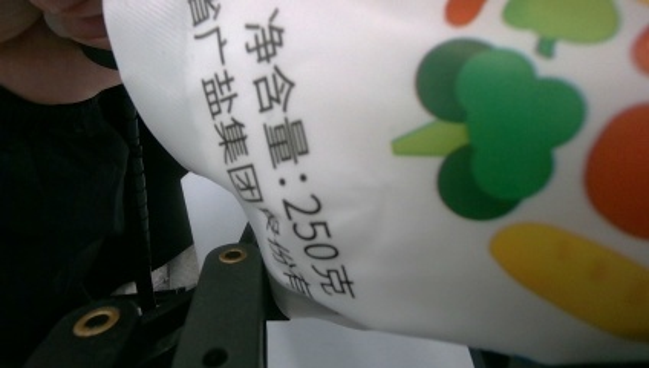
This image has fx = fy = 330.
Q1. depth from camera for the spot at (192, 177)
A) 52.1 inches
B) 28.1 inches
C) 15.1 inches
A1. C

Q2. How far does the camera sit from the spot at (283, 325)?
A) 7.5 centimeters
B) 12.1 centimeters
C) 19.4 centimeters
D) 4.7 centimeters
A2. C

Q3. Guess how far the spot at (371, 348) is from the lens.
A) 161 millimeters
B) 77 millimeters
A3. A

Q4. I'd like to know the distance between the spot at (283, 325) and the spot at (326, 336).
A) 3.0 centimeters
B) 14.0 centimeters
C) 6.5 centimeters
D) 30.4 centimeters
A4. A

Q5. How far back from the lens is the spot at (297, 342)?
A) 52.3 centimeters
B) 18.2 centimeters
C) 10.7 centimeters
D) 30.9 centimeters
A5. B

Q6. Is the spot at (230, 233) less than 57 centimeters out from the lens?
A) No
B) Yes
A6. B

